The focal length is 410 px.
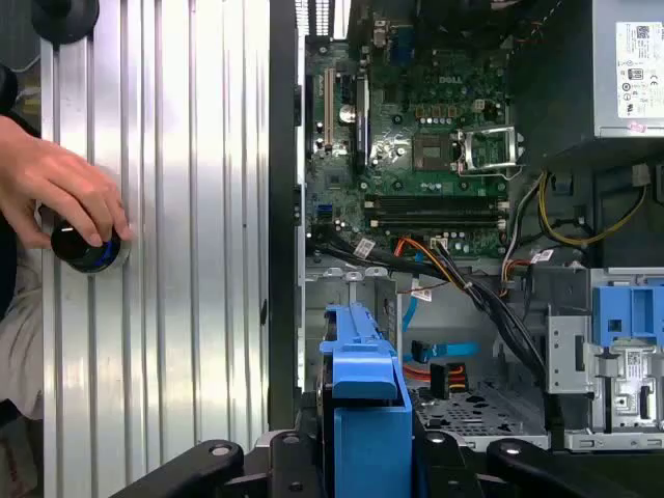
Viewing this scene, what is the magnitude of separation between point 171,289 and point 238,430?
18.2cm

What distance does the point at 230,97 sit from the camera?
1.591 feet

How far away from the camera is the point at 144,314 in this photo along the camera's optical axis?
1.584 feet

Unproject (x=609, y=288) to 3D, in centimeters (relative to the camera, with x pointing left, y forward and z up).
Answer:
(-21.5, 31.3, -2.7)

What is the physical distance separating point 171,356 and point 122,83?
1.075 feet

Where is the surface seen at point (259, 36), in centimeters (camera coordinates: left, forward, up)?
(8.3, 48.8, 25.8)

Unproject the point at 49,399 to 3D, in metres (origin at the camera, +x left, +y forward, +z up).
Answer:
(0.327, 0.475, -0.171)

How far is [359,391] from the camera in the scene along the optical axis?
0.370 feet

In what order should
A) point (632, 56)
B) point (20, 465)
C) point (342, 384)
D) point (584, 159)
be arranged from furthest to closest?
point (20, 465) → point (584, 159) → point (632, 56) → point (342, 384)

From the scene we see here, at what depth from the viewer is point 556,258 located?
463 mm

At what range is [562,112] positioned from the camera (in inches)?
14.66

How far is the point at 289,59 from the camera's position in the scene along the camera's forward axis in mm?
307

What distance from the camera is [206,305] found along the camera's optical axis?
1.579 feet

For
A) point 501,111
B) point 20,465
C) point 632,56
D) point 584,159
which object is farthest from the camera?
point 20,465

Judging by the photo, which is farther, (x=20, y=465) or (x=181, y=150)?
(x=20, y=465)

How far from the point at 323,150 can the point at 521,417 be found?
33.6 cm

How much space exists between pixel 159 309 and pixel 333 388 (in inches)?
16.58

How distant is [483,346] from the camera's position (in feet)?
1.583

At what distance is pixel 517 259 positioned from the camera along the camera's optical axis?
44.6cm

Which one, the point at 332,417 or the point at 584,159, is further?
the point at 584,159

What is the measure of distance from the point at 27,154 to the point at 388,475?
46.7 centimetres

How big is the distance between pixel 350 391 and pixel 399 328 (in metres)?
0.230

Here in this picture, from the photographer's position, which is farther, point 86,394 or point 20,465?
point 20,465
